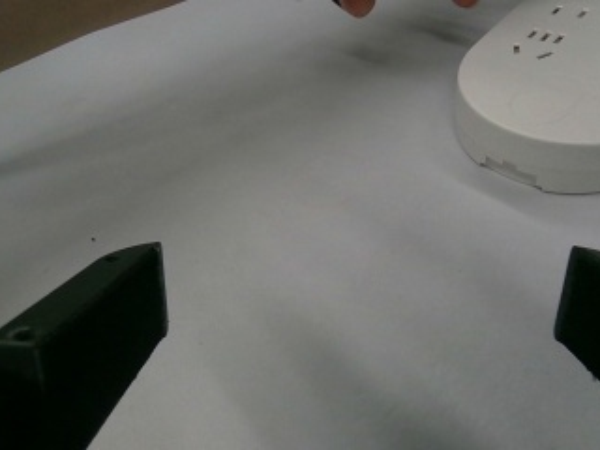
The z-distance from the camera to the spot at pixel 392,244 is 18.2 centimetres.
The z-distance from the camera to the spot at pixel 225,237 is 21.2 centimetres.
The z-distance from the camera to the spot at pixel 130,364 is 8.1 centimetres.
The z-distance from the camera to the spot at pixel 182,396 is 16.6 centimetres.
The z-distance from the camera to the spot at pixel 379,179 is 20.7 centimetres.
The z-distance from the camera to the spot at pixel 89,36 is 42.3 centimetres.
